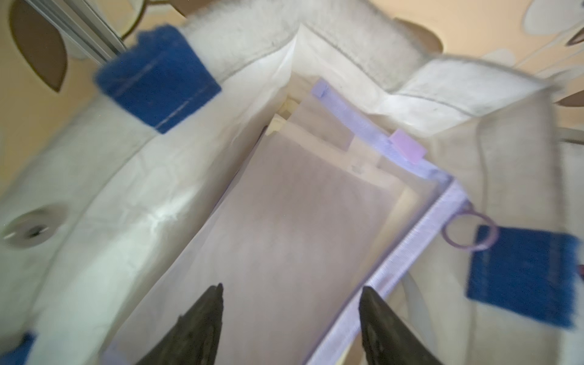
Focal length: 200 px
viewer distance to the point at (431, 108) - 117 millimetres
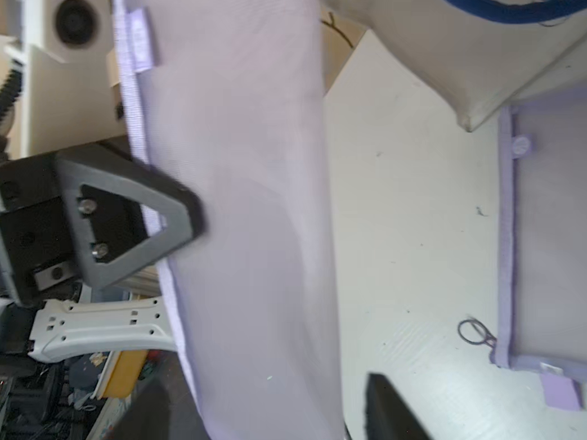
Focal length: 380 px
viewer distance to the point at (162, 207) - 143 millimetres
